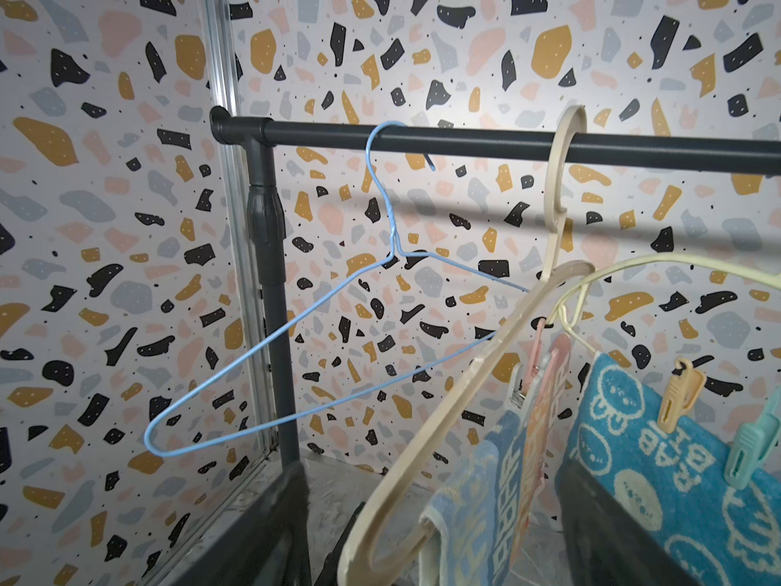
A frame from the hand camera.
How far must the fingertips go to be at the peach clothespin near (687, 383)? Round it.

27 centimeters

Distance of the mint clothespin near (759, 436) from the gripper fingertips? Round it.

27 centimeters

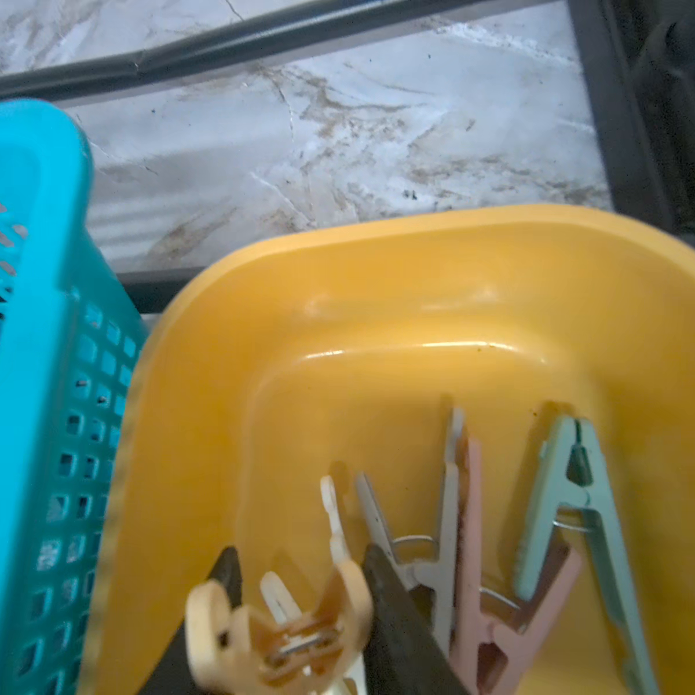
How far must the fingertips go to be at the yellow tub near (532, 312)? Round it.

11 centimeters

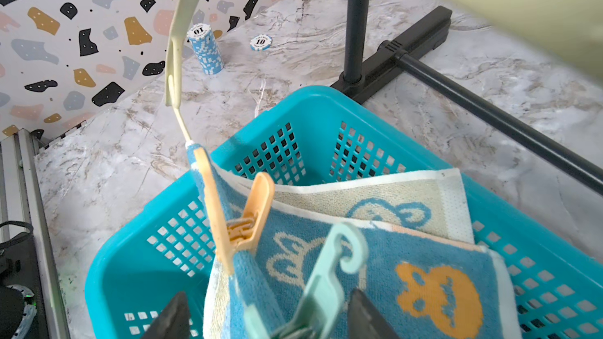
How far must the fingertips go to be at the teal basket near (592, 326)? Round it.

22 centimeters

